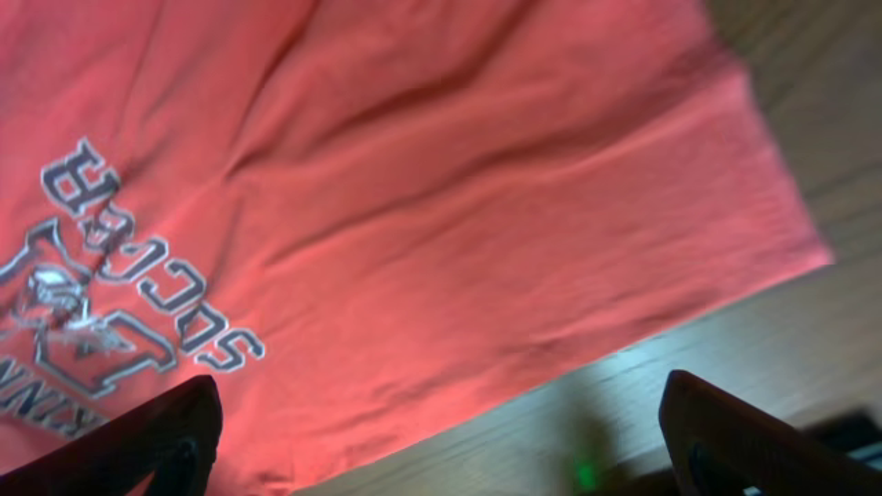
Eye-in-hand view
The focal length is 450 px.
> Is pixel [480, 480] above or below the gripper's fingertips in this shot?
below
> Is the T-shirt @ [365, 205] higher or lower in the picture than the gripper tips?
higher
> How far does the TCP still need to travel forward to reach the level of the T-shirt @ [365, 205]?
18.1 centimetres
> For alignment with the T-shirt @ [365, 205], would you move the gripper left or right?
left
